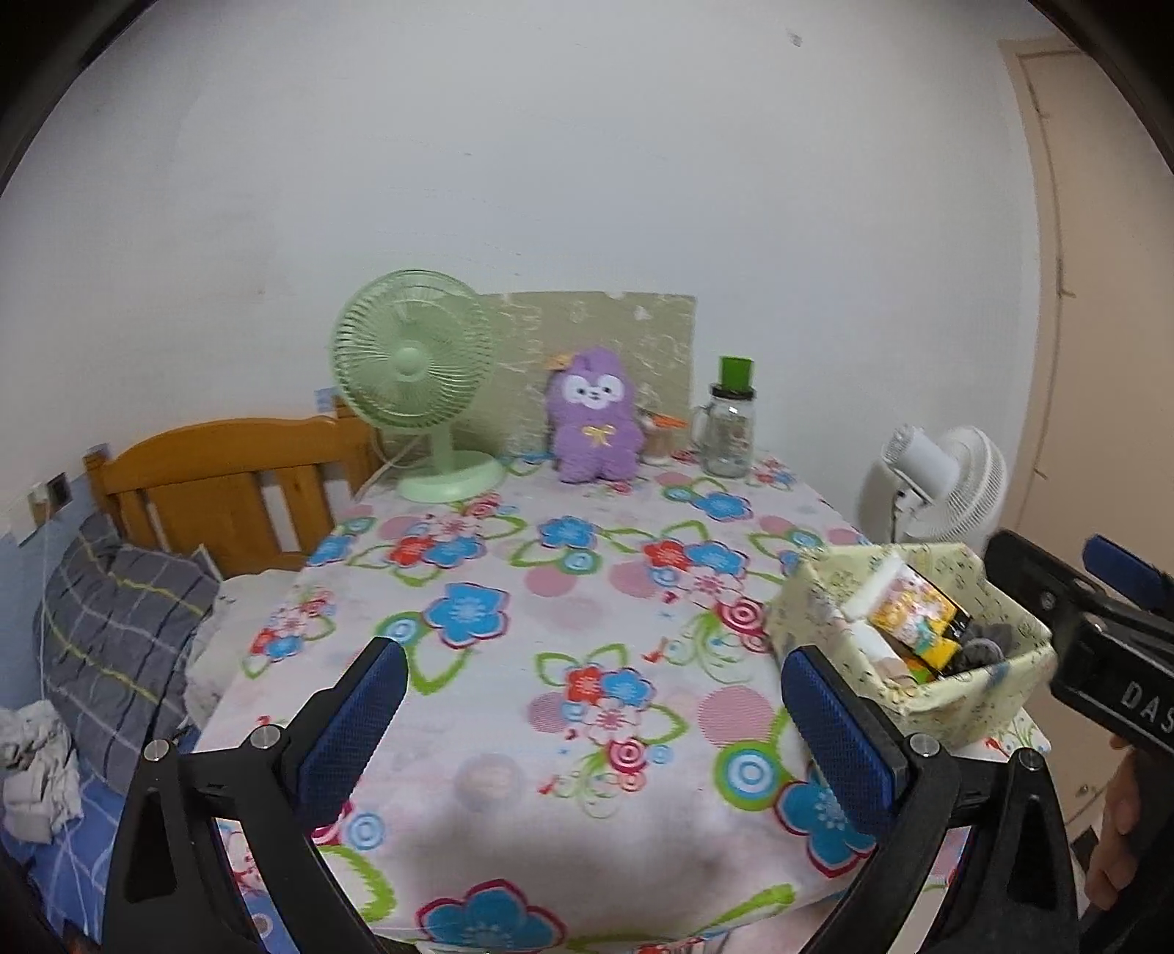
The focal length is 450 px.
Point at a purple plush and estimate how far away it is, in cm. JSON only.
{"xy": [588, 398], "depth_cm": 65.9}
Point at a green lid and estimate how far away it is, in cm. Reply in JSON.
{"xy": [735, 369], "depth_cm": 62.6}
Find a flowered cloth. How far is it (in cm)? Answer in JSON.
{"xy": [593, 770], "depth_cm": 25.9}
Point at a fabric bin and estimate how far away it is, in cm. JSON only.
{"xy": [805, 597], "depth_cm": 28.8}
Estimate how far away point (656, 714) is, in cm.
30.1
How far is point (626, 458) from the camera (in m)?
0.67
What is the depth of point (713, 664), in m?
0.34
